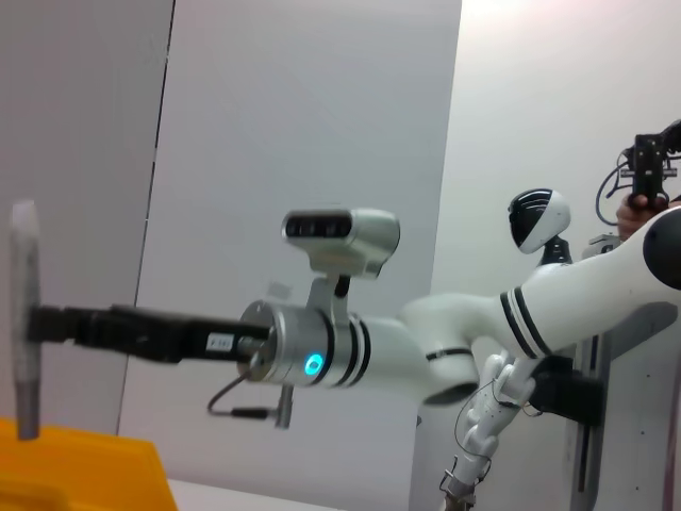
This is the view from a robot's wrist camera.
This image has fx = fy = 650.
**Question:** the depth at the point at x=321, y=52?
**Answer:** 0.89 meters

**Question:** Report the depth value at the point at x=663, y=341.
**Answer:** 1.87 meters

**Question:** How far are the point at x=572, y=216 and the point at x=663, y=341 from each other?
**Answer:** 0.74 meters

